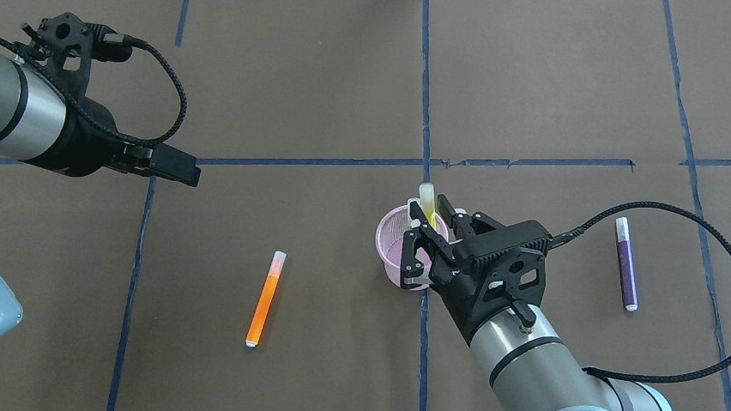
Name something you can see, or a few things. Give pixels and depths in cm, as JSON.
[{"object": "purple highlighter pen", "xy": [627, 268], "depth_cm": 83.4}, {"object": "orange highlighter pen", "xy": [279, 256], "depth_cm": 83.7}]
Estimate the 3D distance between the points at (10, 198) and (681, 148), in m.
0.990
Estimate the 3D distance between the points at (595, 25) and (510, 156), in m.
0.286
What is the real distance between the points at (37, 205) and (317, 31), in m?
0.493
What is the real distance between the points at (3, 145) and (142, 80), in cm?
51.2
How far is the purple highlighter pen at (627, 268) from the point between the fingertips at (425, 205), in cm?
32.7
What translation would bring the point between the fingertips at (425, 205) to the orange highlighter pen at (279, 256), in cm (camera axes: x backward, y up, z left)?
-15.7, -6.4, 20.8
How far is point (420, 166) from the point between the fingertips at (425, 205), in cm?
22.6
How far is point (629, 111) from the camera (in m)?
0.934
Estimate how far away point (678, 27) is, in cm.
98.6
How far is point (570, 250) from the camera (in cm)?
85.4
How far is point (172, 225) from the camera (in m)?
0.857
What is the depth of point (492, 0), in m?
1.007
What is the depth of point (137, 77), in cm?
94.1
